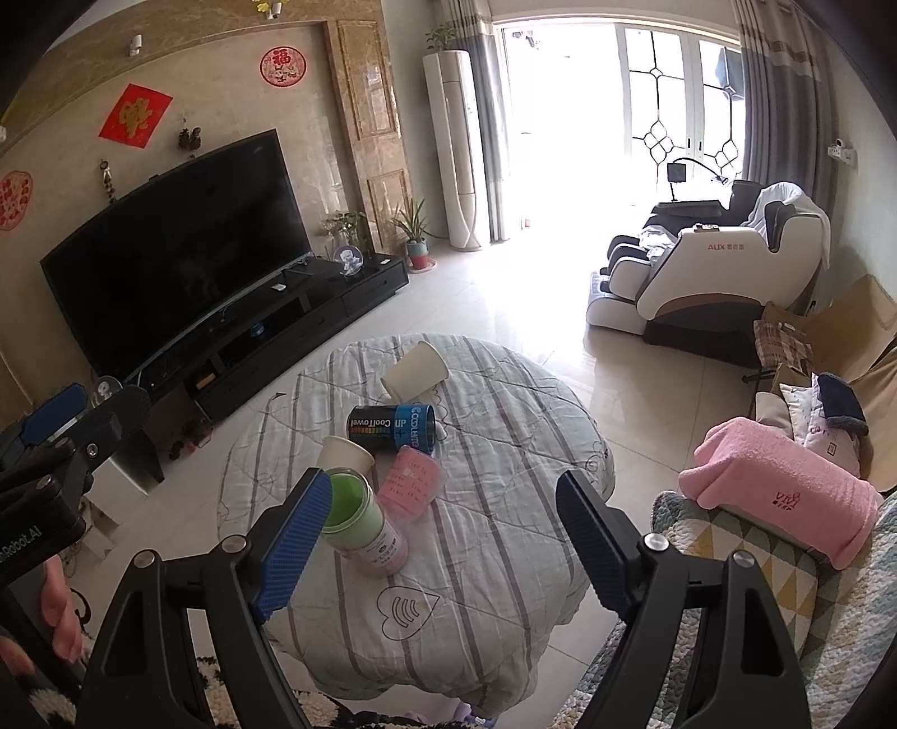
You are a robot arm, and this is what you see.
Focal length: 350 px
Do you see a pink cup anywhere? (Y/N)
Y
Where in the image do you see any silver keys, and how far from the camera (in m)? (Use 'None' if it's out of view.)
None
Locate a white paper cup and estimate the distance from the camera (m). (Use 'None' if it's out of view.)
(415, 369), 0.512 m
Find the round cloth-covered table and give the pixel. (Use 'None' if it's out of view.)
(504, 566)
